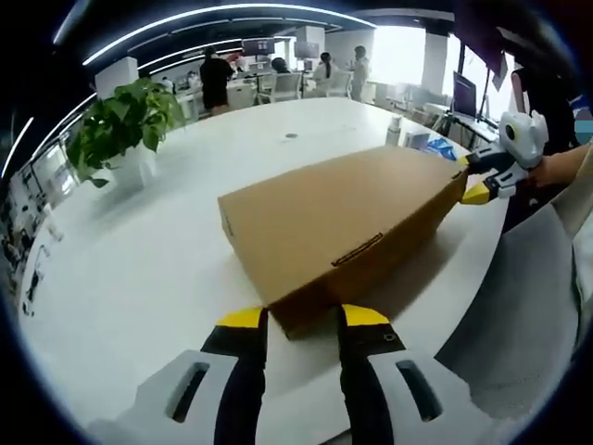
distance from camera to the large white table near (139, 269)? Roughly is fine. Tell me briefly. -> The camera is 23 cm from the large white table near (139, 269).
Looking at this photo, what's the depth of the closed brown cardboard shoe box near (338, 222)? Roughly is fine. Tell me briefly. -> 13 cm or so.
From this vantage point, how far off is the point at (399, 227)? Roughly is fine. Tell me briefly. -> It's about 13 cm away.
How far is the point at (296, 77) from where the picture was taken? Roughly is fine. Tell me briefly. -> It's 218 cm away.
